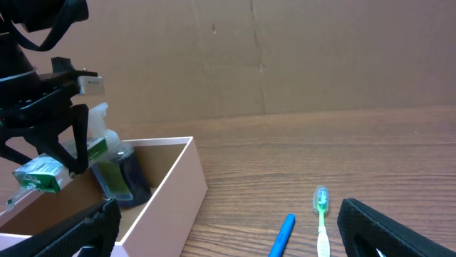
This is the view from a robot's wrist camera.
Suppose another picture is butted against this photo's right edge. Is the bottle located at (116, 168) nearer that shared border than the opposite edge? No
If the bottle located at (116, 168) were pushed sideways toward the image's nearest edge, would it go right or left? Left
